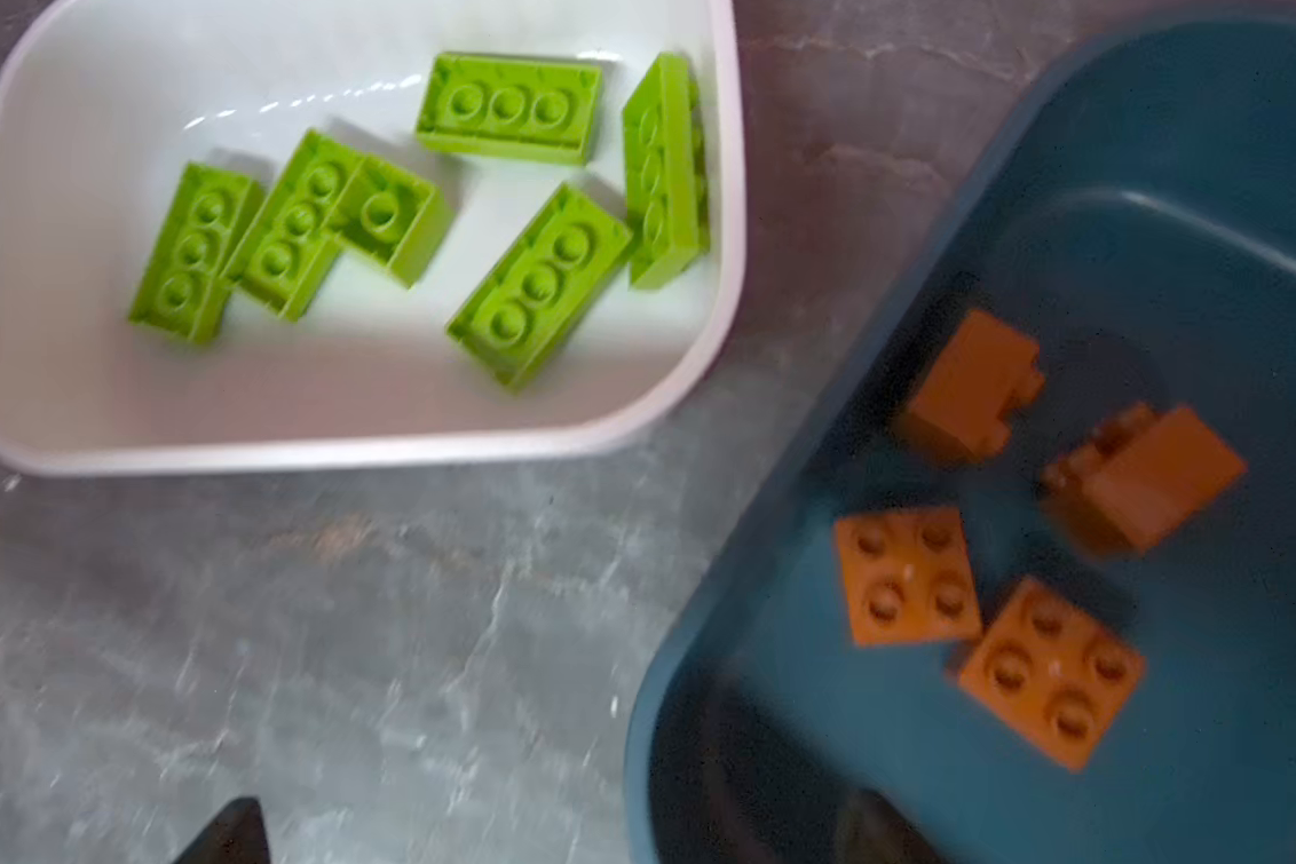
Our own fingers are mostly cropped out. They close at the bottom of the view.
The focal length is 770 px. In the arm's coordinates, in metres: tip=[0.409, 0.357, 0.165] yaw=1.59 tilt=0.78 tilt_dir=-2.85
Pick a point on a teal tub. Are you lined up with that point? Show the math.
Teal tub: pixel (1238, 120)
Where the gripper would land if lowered vertically: (628, 755)
Gap right in the picture ≈ 0.157 m
Gap up in the picture ≈ 0.142 m
Picture right, in the arm's axes = (cos(yaw), sin(yaw)) = (cos(1.59), sin(1.59)) = (-0.019, 1.000)
Picture up, in the arm's axes = (-sin(yaw), cos(yaw)) = (-1.000, -0.019)
Move = gap right * picture right + gap up * picture up = 0.157 * (-0.019, 1.000) + 0.142 * (-1.000, -0.019) = (-0.145, 0.154) m
Goal = tip + move = (0.409, 0.357) + (-0.145, 0.154) = (0.264, 0.511) m
Length of the move = sqrt((-0.145)^2 + 0.154^2) = 0.212 m
Lined up (within 0.02 m)? 0.212 >= 0.02, so no
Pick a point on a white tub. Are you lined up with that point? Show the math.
White tub: pixel (121, 97)
Where the gripper would land if lowered vertically: (628, 755)
Gap right in the picture ≈ -0.187 m
Gap up in the picture ≈ 0.208 m
Picture right, in the arm's axes = (cos(yaw), sin(yaw)) = (cos(1.59), sin(1.59)) = (-0.019, 1.000)
Picture up, in the arm's axes = (-sin(yaw), cos(yaw)) = (-1.000, -0.019)
Move = gap right * picture right + gap up * picture up = -0.187 * (-0.019, 1.000) + 0.208 * (-1.000, -0.019) = (-0.204, -0.191) m
Goal = tip + move = (0.409, 0.357) + (-0.204, -0.191) = (0.205, 0.166) m
Length of the move = sqrt((-0.204)^2 + (-0.191)^2) = 0.279 m
Lined up (within 0.02 m)? 0.279 >= 0.02, so no
